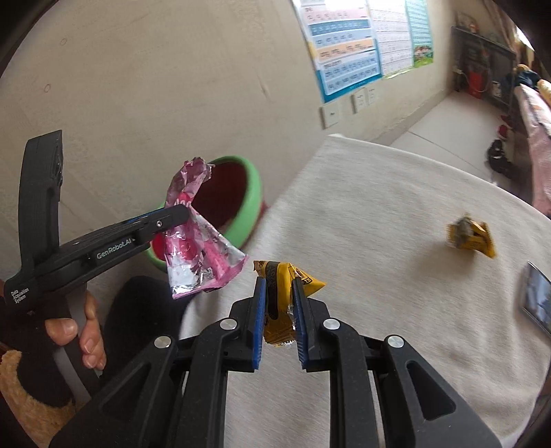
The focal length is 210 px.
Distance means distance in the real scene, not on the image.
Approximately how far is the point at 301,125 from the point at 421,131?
2.948ft

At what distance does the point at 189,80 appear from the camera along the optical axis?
0.365m

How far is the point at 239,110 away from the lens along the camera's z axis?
48.4cm

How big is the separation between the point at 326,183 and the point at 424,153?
0.951 meters

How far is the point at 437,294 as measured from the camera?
182 mm

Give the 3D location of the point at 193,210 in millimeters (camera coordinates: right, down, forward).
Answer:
(-81, -22, 198)

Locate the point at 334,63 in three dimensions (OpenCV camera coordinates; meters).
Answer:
(0.196, -0.566, 0.520)

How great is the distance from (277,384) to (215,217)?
399 millimetres

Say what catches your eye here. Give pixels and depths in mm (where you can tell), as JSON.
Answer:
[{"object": "pink wrapper", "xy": [196, 241], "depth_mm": 198}, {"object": "yellow wrapper", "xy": [282, 297], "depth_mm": 114}, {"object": "phone", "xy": [538, 300]}]

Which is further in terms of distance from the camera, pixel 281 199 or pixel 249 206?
pixel 281 199

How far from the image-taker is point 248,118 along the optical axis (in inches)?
20.21

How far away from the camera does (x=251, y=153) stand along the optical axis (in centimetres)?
58.8

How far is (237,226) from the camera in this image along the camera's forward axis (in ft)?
0.953

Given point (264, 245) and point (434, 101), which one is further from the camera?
point (434, 101)

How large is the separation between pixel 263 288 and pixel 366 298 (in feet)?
0.514

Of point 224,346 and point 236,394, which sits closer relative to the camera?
point 224,346

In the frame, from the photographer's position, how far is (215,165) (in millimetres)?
417

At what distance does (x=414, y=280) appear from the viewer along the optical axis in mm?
202
